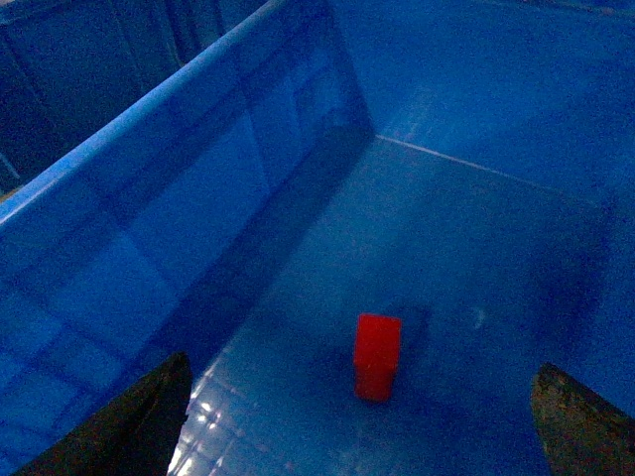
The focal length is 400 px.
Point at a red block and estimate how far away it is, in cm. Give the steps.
Location: (376, 354)
Edge pixels: (354, 356), (399, 361)
Apparent size = sqrt((399 - 354)^2 + (361 - 356)^2) = 45 px
Actual size: about 2.8 cm
Distance from the camera = focal length * actual size / apparent size = 400 * 2.8 / 45 = 24.9 cm
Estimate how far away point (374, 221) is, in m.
0.392
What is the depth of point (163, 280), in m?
0.315
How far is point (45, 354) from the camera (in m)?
0.234
